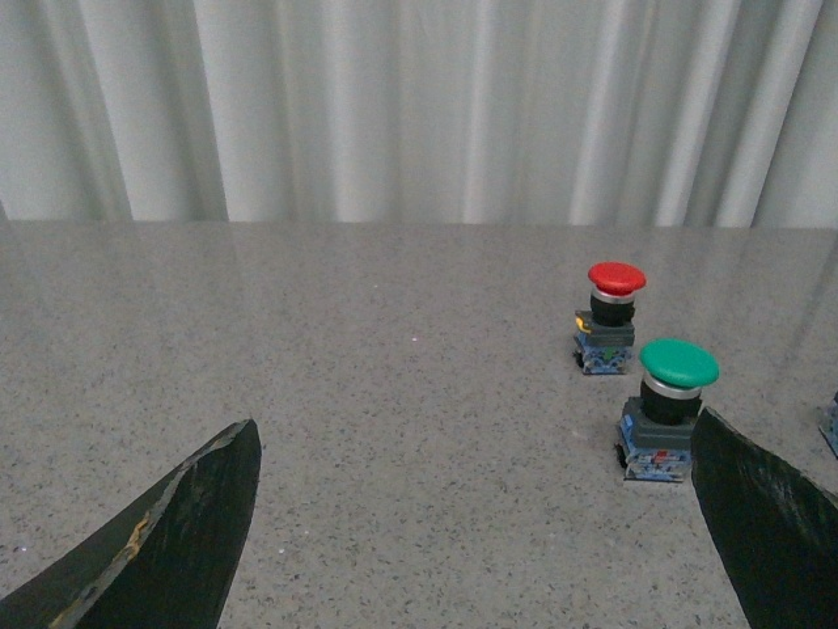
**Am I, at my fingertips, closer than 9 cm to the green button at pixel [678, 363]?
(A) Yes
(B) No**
(B)

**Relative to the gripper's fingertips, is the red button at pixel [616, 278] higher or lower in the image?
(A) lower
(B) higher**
(B)

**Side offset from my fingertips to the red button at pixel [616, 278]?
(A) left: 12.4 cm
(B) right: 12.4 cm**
(B)

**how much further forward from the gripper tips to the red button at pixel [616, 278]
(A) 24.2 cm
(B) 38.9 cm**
(A)

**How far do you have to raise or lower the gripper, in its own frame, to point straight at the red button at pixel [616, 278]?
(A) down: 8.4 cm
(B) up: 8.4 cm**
(A)

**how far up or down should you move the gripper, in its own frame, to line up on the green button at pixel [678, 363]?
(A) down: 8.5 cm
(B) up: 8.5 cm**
(A)

